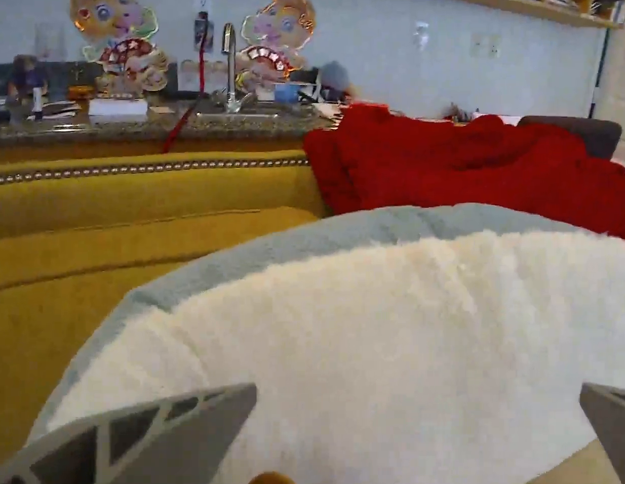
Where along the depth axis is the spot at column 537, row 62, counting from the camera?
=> roughly 229.9 cm
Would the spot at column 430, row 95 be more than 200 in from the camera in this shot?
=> no
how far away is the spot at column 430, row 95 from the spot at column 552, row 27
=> roughly 78.9 cm
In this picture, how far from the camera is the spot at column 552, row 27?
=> roughly 225.8 cm
